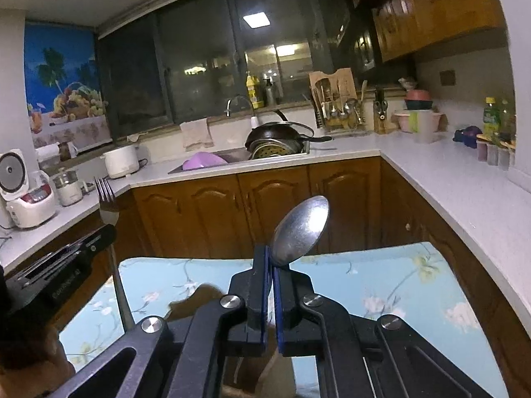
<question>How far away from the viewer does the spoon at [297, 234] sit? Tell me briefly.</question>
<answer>Close to 107 mm.</answer>
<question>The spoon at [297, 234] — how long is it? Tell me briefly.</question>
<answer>My estimate is 36 mm.</answer>
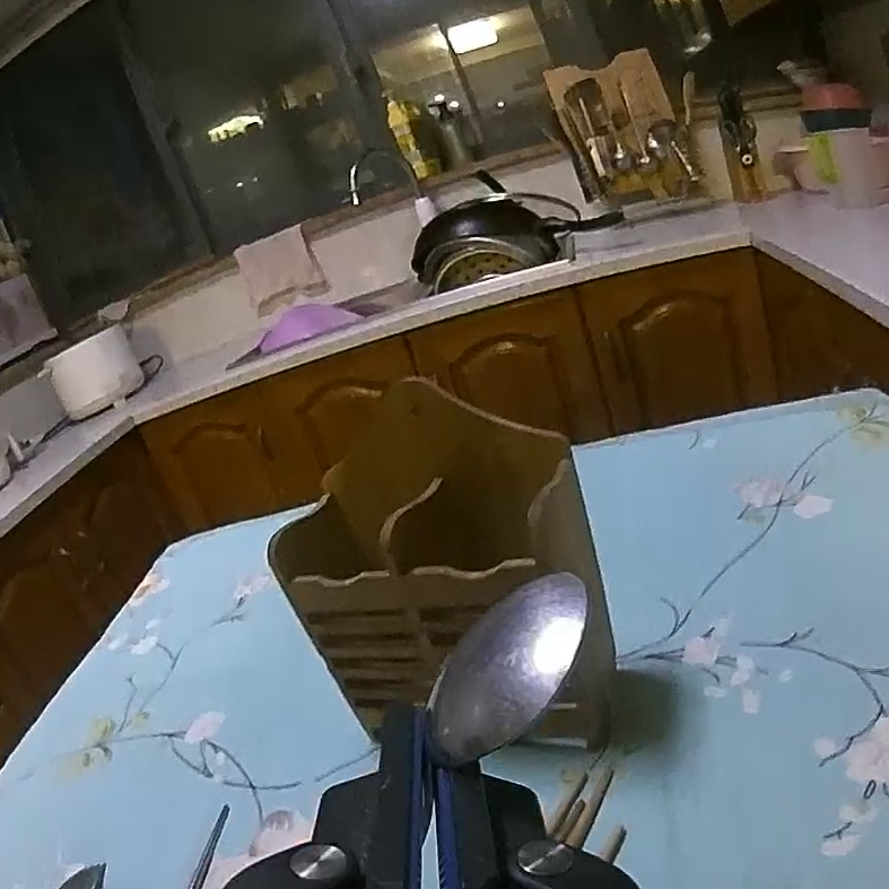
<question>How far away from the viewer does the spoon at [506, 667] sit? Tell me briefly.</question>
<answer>Close to 109 mm.</answer>
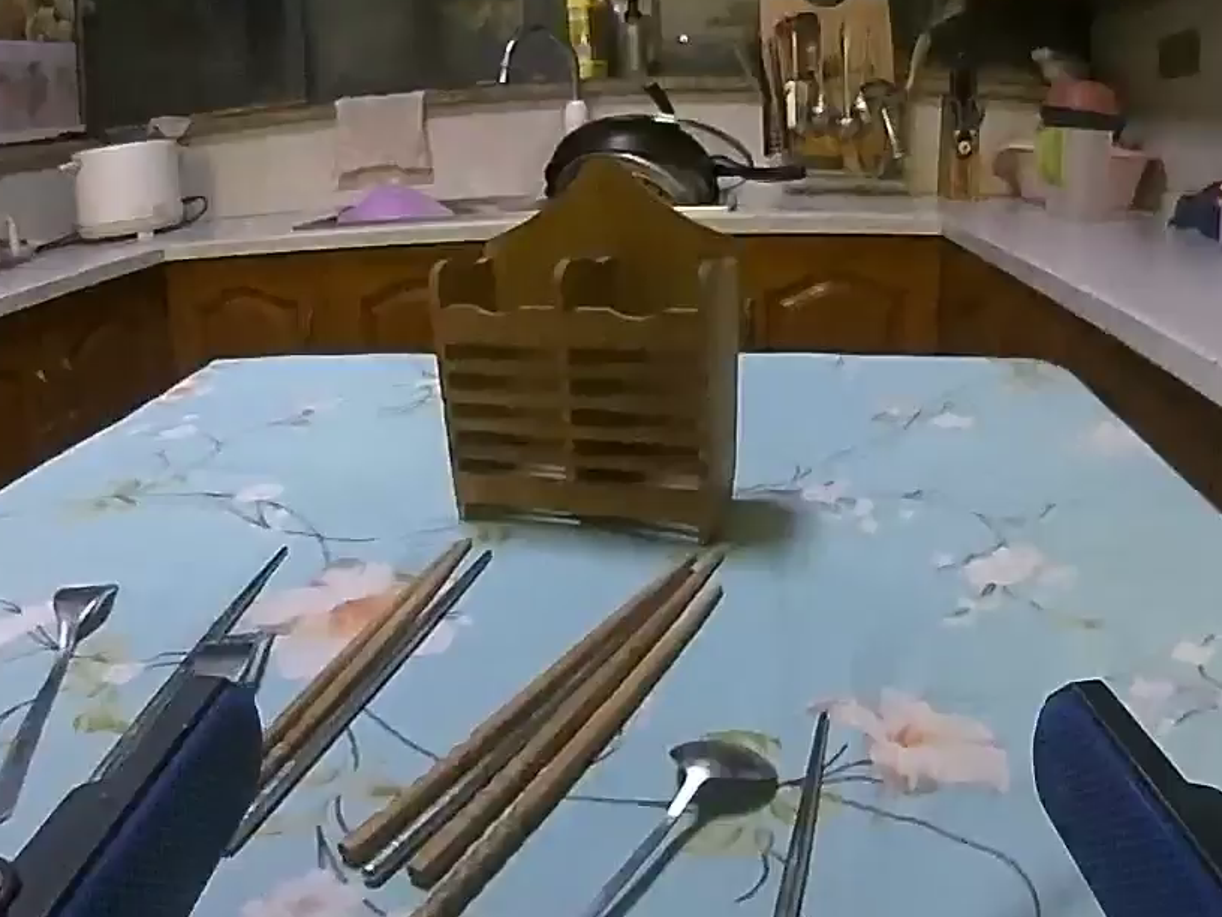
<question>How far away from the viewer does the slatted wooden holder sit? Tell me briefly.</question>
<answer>Close to 442 mm.</answer>
